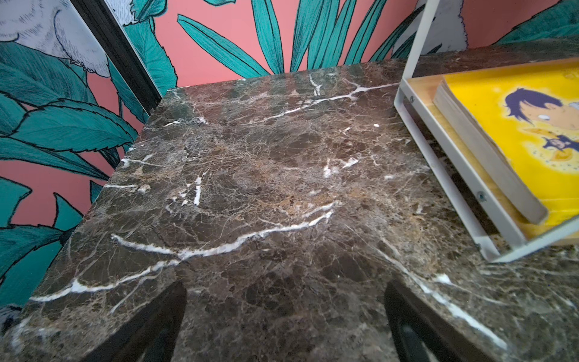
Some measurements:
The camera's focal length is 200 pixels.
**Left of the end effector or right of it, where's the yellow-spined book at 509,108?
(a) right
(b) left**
(a)

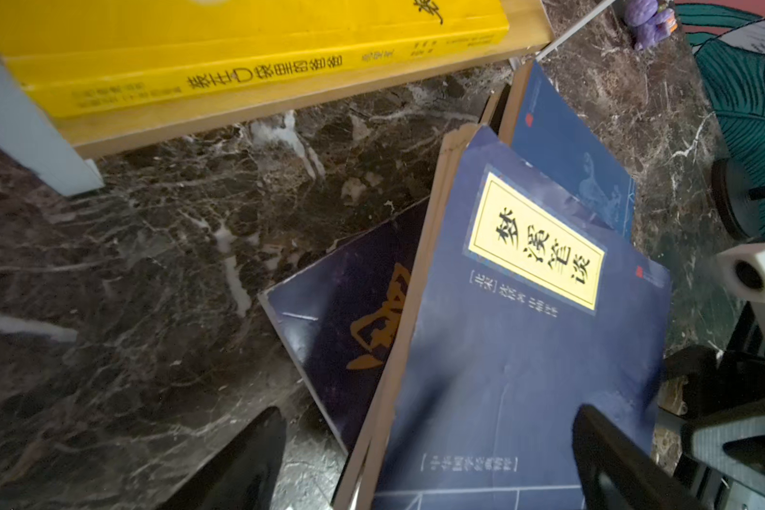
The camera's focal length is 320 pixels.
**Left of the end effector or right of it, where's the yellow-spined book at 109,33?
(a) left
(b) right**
(a)

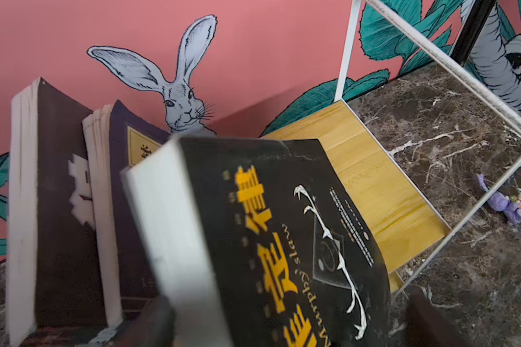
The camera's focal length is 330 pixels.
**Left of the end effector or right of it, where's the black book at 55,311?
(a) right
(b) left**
(b)

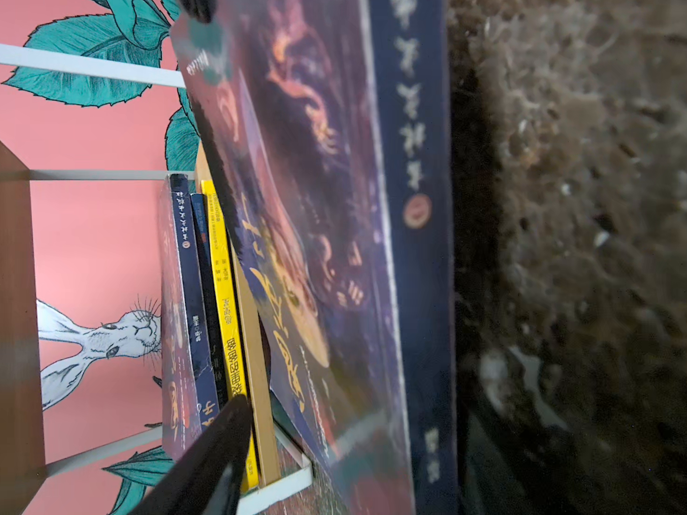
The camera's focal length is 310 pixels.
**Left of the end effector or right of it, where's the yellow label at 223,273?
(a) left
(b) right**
(a)

